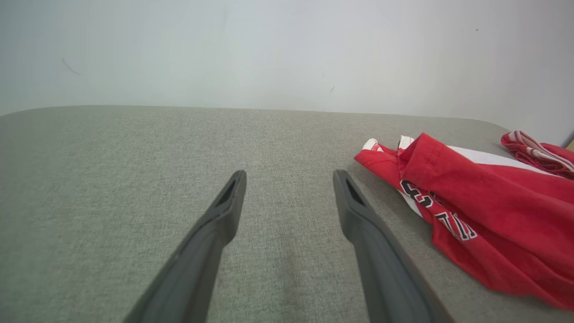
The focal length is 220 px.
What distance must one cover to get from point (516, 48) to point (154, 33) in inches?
34.22

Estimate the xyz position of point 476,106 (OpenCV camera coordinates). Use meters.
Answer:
(0.561, -0.149, 0.619)

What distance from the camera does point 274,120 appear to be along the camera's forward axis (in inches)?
12.63

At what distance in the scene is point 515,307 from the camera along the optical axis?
0.480 ft

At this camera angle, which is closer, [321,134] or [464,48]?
[321,134]

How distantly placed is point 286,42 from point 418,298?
0.474 m

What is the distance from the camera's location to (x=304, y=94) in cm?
51.5

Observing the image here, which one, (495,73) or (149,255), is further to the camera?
(495,73)

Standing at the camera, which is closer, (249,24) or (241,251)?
(241,251)

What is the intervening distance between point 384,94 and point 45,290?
63.2 cm

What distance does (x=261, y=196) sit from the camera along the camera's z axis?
0.193 m

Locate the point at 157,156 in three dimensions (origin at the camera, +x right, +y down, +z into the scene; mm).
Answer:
(-127, -1, 219)

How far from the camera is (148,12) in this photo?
37.3 centimetres

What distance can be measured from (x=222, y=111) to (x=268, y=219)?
217 millimetres

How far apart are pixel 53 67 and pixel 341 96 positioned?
1.947 ft

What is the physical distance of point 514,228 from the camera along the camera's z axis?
0.472ft

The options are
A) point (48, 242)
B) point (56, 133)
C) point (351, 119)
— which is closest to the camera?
point (48, 242)

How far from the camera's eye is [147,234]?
0.152 meters

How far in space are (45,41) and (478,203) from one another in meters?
0.654

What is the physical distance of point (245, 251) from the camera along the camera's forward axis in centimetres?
15.3

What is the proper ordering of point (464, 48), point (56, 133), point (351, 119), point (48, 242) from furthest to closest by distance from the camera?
point (464, 48), point (351, 119), point (56, 133), point (48, 242)

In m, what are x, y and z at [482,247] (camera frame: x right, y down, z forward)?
(0.140, 0.063, 0.149)

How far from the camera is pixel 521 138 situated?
312 mm
